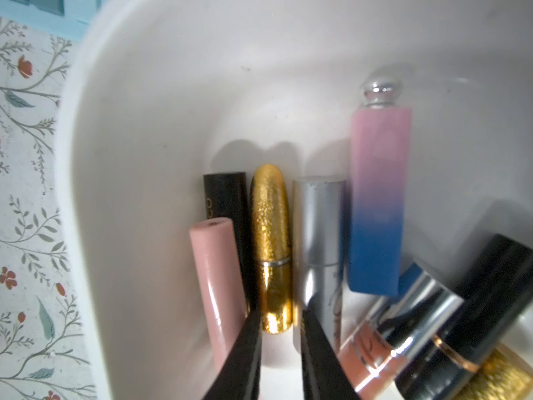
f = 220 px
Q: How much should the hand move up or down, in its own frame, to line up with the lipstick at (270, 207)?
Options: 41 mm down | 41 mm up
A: 41 mm up
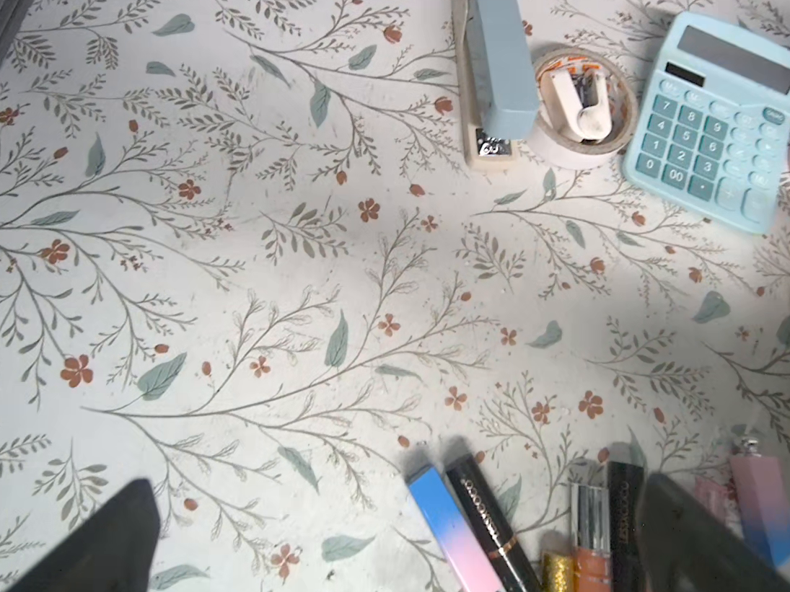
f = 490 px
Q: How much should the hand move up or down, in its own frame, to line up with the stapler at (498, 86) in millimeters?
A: 19 mm up
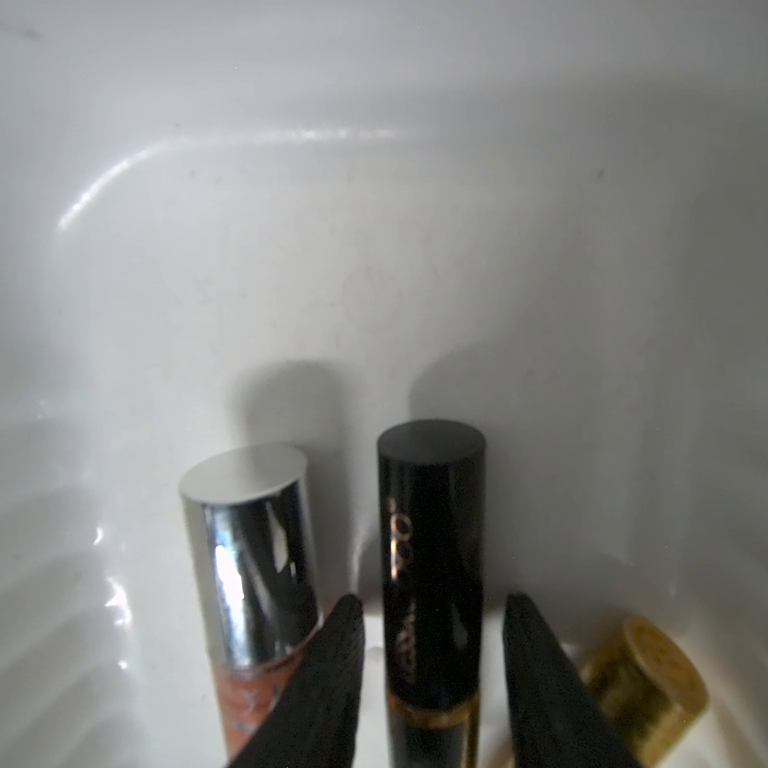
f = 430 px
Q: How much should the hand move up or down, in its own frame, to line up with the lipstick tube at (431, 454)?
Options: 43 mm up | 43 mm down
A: 43 mm up
